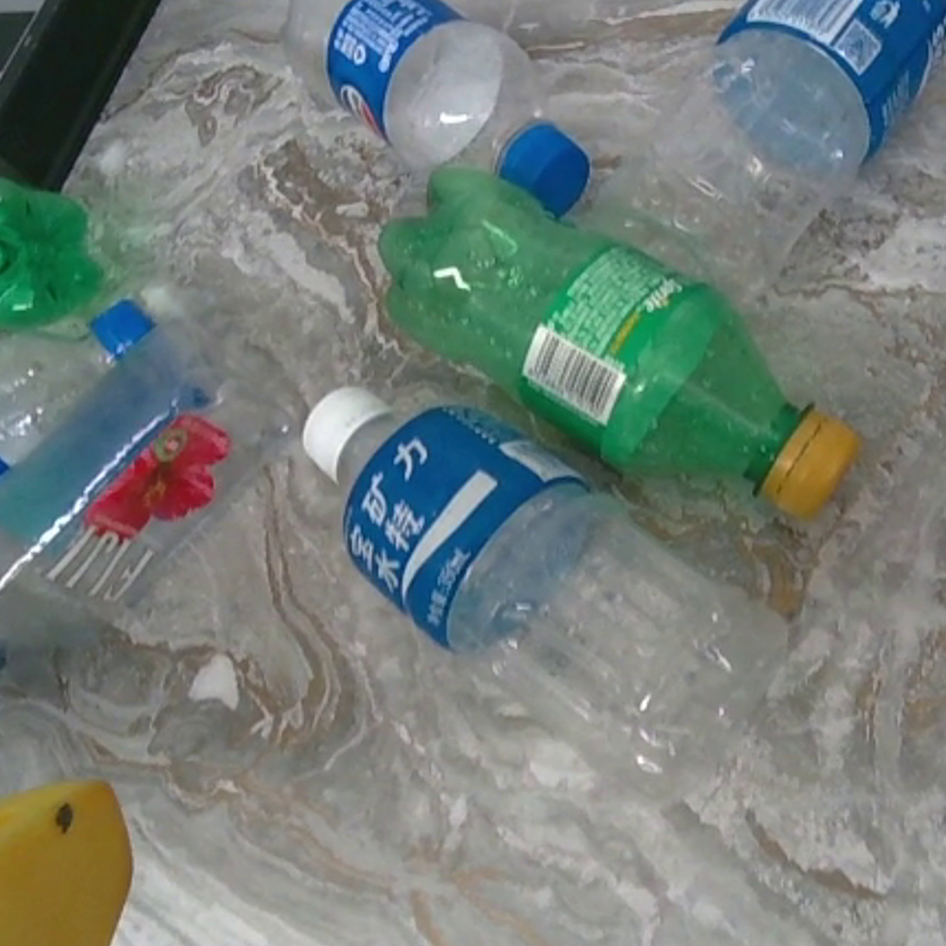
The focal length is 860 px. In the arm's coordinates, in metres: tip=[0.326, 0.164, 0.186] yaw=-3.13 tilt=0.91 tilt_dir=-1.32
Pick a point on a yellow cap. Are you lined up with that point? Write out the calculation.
Yellow cap: pixel (810, 465)
Spot straight below the gripper: (729, 854)
Gap right in the picture ≈ 0.037 m
Gap up in the picture ≈ 0.098 m
Picture right, in the arm's axes = (cos(yaw), sin(yaw)) = (cos(-3.13), sin(-3.13)) = (-1.000, -0.012)
Picture up, in the arm's axes = (-sin(yaw), cos(yaw)) = (0.012, -1.000)
Move = gap right · picture right + gap up · picture up = 0.037 · (-1.000, -0.012) + 0.098 · (0.012, -1.000) = (-0.036, -0.098) m
Goal = tip + move = (0.326, 0.164) + (-0.036, -0.098) = (0.290, 0.066) m
Distance to move = √((-0.036)² + (-0.098)²) = 0.104 m
Lined up (within 0.02 m)? 0.104 ≥ 0.02, so no
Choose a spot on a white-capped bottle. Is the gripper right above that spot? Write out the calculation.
White-capped bottle: pixel (474, 537)
Spot straight below the gripper: (729, 854)
Gap right in the picture ≈ -0.051 m
Gap up in the picture ≈ 0.078 m
Picture right, in the arm's axes = (cos(yaw), sin(yaw)) = (cos(-3.13), sin(-3.13)) = (-1.000, -0.012)
Picture up, in the arm's axes = (-sin(yaw), cos(yaw)) = (0.012, -1.000)
Move = gap right · picture right + gap up · picture up = -0.051 · (-1.000, -0.012) + 0.078 · (0.012, -1.000) = (0.052, -0.077) m
Goal = tip + move = (0.326, 0.164) + (0.052, -0.077) = (0.378, 0.087) m
Distance to move = √(0.052² + (-0.077)²) = 0.093 m
Lined up (within 0.02 m)? 0.093 ≥ 0.02, so no
